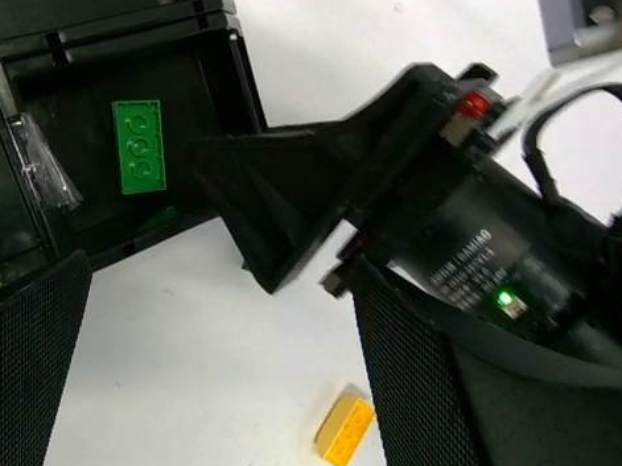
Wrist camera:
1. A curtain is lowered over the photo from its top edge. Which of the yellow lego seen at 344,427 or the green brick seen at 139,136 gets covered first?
The green brick
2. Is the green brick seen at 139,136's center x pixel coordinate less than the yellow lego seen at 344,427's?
Yes
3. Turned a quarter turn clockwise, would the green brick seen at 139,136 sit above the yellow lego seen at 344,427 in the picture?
Yes
